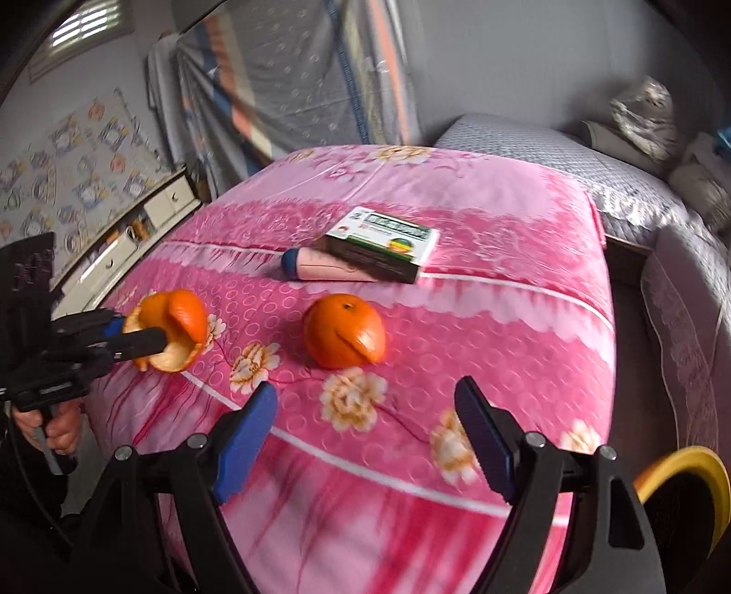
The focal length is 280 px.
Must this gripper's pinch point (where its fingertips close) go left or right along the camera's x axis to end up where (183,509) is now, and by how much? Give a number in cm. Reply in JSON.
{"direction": "left", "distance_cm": 4.5}

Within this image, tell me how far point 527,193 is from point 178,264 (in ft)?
1.726

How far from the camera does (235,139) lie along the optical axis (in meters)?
1.494

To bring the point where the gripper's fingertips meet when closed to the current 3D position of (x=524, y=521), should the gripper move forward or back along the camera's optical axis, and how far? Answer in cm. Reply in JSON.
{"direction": "back", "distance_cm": 8.7}

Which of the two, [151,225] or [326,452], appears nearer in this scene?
[326,452]

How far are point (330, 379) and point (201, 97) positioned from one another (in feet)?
7.181

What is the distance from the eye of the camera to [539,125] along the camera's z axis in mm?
1161

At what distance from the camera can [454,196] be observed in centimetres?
34.2

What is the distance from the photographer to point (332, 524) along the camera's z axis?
0.123m

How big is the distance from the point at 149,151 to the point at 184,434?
2653mm

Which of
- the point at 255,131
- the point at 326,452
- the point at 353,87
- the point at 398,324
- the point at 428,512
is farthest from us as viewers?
the point at 255,131

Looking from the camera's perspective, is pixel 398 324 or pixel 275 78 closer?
pixel 398 324

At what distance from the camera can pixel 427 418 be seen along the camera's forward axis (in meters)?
0.159

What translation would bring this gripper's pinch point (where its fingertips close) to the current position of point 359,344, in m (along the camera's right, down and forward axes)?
(-0.005, -0.015, 0.051)

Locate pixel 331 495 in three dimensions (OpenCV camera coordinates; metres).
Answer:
(-0.020, 0.106, 0.135)

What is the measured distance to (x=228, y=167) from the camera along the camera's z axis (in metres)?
1.700

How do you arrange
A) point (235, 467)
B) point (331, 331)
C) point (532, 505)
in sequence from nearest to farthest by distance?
point (532, 505), point (235, 467), point (331, 331)

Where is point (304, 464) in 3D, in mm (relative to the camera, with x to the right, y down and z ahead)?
(-37, 94, 151)

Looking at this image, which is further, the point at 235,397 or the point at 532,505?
the point at 235,397

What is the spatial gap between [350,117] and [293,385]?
1.445 m

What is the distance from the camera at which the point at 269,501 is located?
0.444 ft

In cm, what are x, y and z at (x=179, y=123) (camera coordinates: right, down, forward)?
(-150.6, -151.5, 151.3)

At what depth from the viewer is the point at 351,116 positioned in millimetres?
1186

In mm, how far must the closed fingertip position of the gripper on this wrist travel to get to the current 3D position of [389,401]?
51

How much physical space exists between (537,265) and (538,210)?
0.116m

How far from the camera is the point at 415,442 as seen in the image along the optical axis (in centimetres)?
15.1

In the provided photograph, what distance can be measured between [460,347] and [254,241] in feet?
0.978
